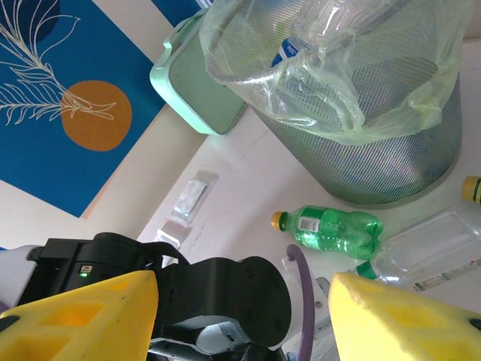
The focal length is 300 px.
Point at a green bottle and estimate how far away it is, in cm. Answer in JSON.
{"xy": [321, 229], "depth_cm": 39.5}
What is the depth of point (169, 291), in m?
0.20
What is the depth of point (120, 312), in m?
0.07
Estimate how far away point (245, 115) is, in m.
0.76
